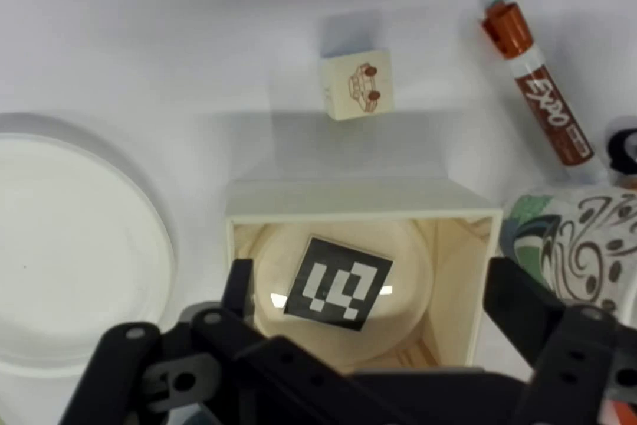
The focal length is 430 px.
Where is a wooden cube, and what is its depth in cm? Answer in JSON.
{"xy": [357, 74], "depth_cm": 21.2}
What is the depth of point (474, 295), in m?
0.224
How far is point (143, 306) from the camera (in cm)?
26.6
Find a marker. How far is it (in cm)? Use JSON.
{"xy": [503, 24], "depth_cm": 21.6}
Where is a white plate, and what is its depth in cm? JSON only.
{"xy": [42, 249], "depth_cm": 25.1}
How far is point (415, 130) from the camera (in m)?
0.245
